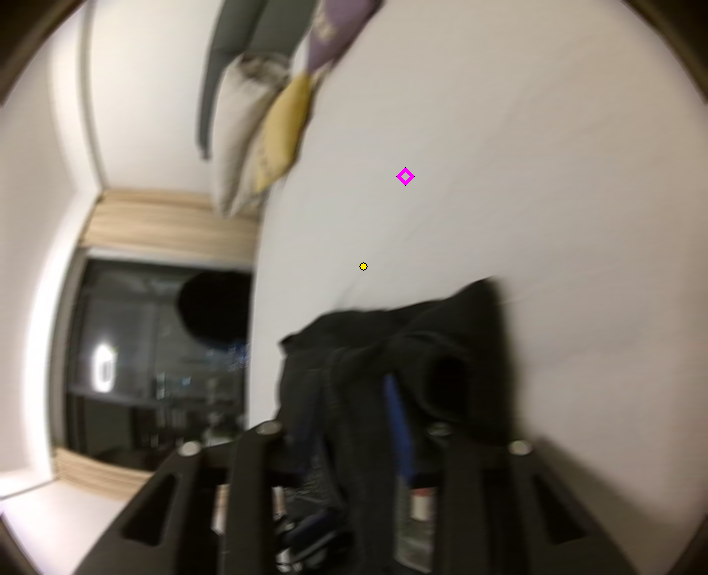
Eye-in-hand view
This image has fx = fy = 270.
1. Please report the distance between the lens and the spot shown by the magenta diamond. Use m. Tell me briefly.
Estimated at 0.208 m.
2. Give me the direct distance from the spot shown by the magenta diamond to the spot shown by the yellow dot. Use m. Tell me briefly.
It's about 0.095 m.
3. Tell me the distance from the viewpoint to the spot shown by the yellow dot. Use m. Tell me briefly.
The camera is 0.260 m from the spot shown by the yellow dot.
